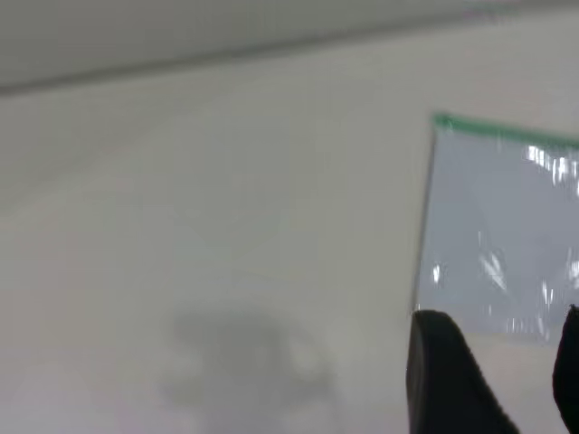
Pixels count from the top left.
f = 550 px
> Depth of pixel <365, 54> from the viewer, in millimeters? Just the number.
652
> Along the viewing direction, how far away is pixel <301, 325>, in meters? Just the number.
0.591
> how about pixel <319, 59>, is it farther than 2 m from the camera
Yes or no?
no
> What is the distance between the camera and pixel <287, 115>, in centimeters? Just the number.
63.3
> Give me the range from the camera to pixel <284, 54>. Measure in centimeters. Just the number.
64.9
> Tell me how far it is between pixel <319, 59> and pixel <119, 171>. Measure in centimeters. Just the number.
26.2
